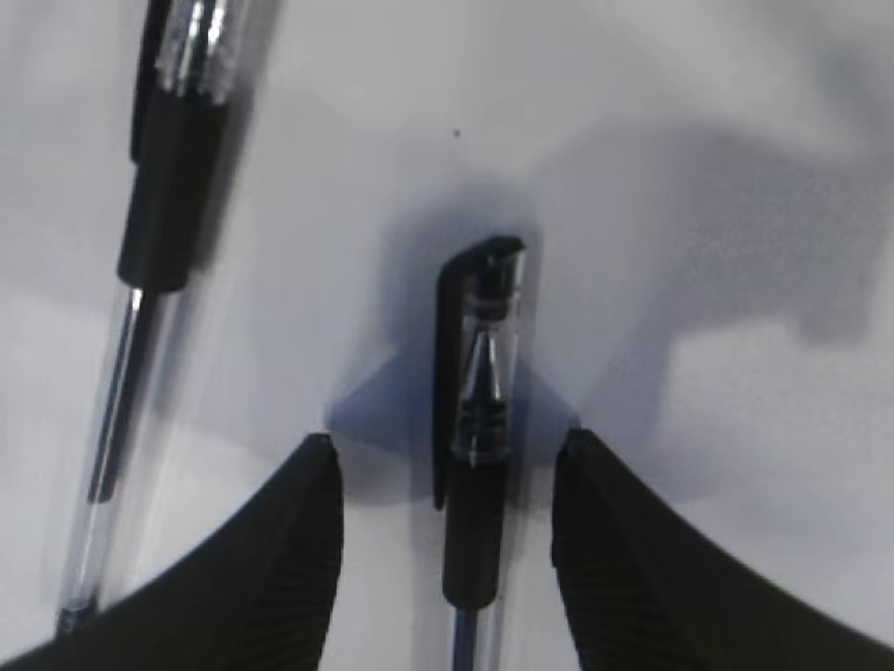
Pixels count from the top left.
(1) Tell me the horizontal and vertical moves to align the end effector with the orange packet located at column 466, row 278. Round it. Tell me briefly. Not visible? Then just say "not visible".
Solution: not visible
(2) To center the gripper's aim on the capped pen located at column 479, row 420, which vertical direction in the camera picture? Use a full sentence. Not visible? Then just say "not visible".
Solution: To face the capped pen located at column 479, row 420 head-on, the arm should shift in its camera frame up.
